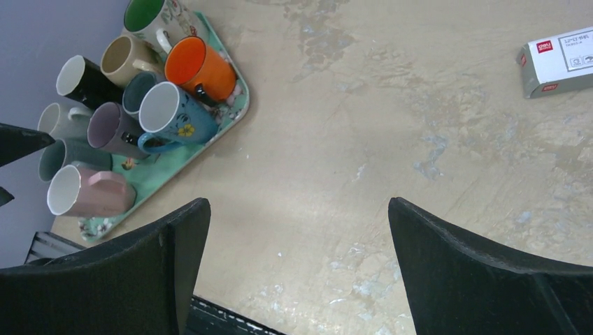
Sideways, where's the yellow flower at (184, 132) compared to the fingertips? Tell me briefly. Roughly 17.7 cm left for the yellow flower at (184, 132).
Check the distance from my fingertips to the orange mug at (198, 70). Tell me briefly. I estimate 38.6 cm.
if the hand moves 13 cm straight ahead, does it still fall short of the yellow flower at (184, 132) Yes
